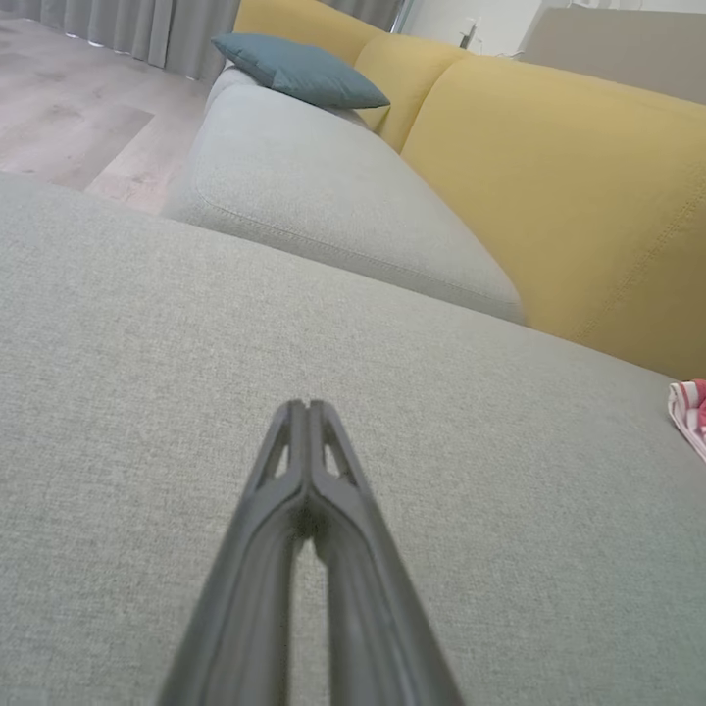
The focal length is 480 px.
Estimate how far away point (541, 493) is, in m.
0.28
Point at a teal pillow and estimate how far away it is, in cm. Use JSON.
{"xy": [291, 67], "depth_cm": 148.6}
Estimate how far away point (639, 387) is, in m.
0.49
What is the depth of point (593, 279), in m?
0.69
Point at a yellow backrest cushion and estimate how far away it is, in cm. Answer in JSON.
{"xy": [649, 209], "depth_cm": 62.8}
